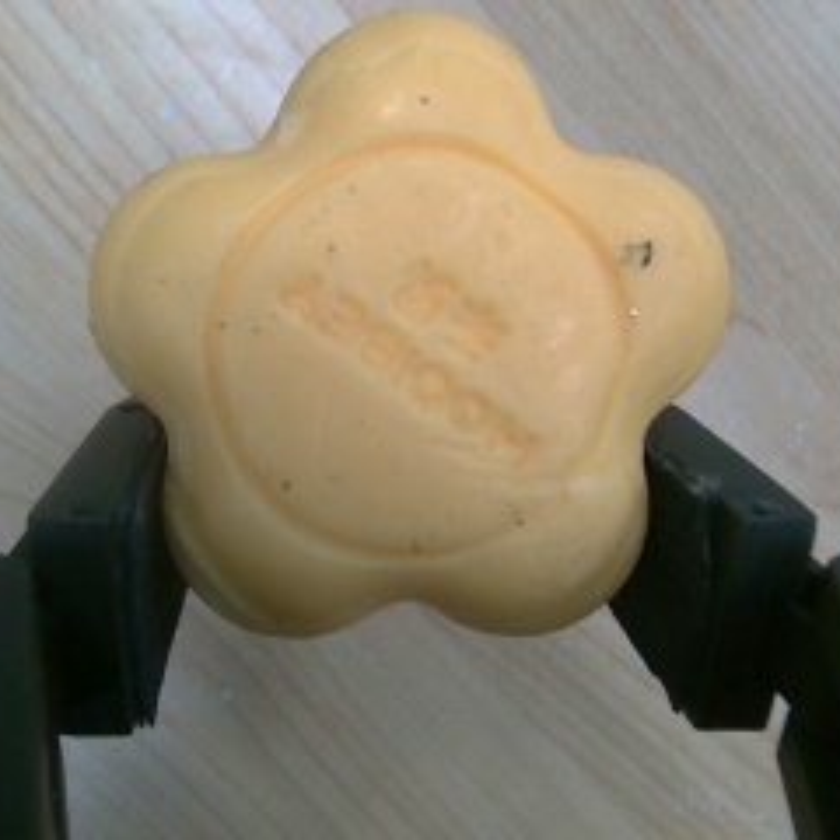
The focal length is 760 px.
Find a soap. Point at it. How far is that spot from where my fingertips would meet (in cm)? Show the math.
Where the fingertips would meet: at (405, 463), depth ~ 11.2 cm
Soap: at (411, 292), depth ~ 6.7 cm
Forward = object depth - fingertip depth = 6.7 - 11.2 = -4.5 cm
Right of the fingertips ~ -0.3 cm
Down from the fingertips ~ -1.8 cm
Straight-line distance = sqrt(forward**2 + right**2 + down**2) = sqrt((-4.5)**2 + (-0.3)**2 + (-1.8)**2) = 4.9 cm
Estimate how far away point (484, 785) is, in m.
0.146
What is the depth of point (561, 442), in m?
0.071
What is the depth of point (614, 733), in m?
0.148
